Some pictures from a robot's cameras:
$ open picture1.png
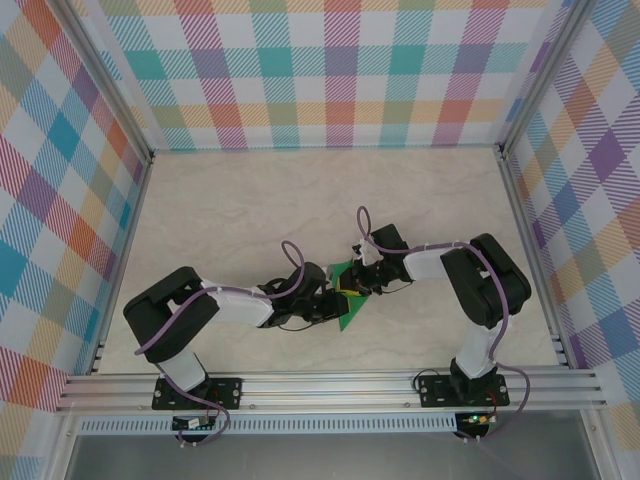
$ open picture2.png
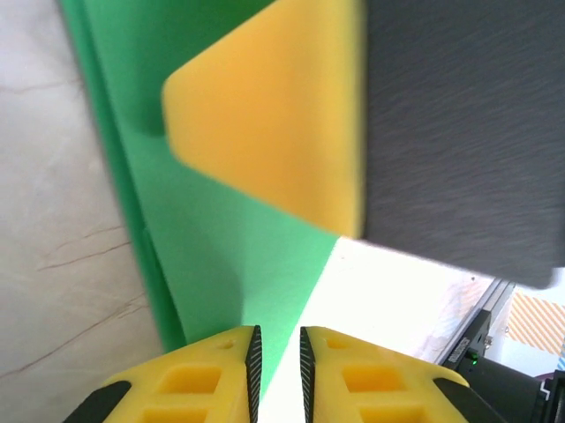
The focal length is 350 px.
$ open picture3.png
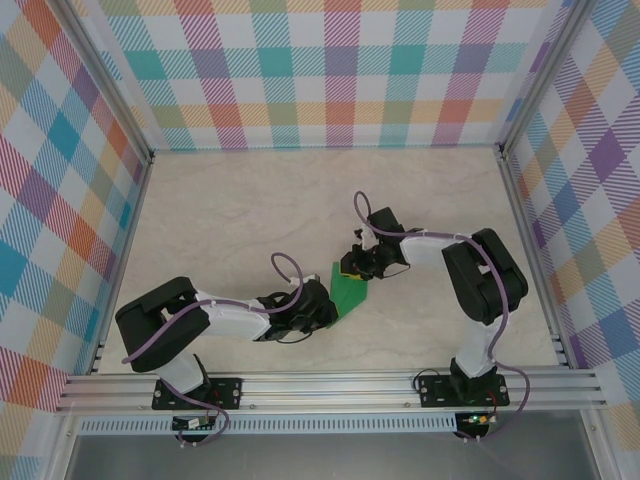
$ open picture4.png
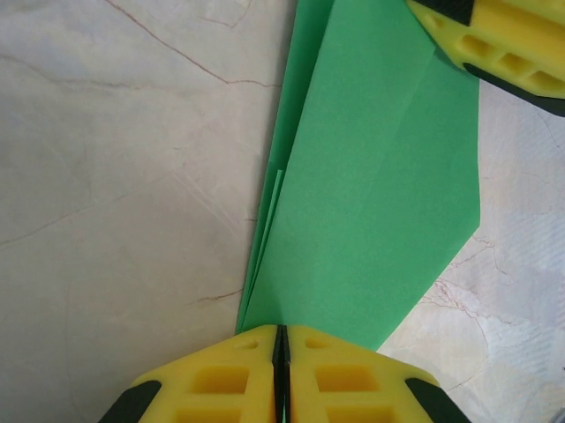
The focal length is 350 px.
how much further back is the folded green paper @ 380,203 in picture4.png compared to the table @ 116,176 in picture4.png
46 millimetres.
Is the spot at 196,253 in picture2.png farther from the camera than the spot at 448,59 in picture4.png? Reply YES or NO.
NO.
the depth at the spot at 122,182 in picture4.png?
66 millimetres.
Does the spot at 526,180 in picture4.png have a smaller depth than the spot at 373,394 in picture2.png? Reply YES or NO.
NO.
